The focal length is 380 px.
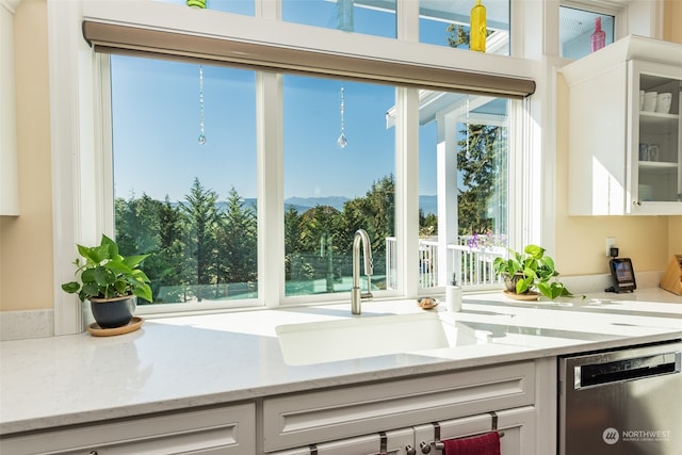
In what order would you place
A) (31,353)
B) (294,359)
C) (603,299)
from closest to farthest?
1. (31,353)
2. (294,359)
3. (603,299)

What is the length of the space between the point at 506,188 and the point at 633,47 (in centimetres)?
87

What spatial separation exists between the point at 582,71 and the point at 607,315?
129 centimetres

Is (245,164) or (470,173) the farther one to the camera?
(470,173)

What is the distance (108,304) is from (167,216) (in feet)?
1.59

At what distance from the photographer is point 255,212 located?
1842mm

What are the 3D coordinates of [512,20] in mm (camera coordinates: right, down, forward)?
(1021, -1234, 2252)

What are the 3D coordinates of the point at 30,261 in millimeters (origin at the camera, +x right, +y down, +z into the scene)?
(-1158, 127, 1406)

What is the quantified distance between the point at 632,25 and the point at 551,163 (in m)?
1.14

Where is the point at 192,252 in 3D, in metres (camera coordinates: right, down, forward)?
(-0.69, 0.11, 1.76)

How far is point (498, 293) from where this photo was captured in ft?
7.09

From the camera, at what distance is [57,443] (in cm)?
91

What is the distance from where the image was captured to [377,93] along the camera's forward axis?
78.6 inches

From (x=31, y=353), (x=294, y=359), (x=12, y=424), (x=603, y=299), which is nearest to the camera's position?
(x=12, y=424)

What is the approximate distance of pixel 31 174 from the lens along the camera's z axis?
1.40m

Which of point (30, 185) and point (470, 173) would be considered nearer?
point (30, 185)

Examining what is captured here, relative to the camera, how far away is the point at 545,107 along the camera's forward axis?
210 centimetres

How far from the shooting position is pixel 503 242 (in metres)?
2.26

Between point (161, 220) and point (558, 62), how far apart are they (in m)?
2.27

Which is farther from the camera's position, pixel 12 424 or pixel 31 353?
pixel 31 353

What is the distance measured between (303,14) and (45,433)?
190cm

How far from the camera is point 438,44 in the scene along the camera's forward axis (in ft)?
6.79

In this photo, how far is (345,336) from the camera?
165 cm
